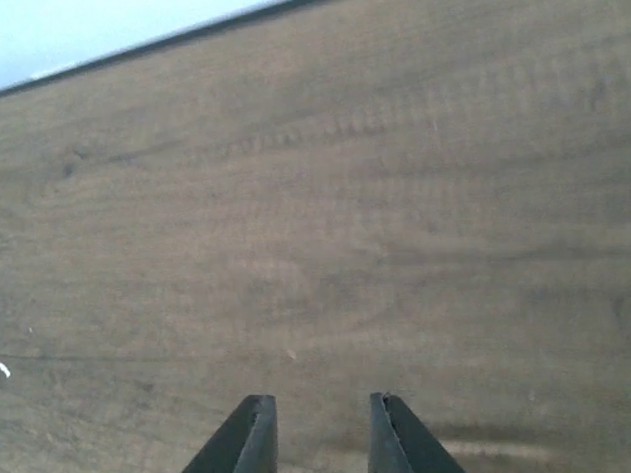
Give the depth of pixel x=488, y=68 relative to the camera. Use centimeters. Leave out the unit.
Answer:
23.6
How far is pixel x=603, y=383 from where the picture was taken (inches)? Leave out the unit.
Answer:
6.5
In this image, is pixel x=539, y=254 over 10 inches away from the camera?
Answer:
no
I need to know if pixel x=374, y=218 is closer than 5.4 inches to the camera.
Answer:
no
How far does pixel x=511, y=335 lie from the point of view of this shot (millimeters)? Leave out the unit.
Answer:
184
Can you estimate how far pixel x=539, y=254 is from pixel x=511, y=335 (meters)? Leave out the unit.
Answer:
0.034
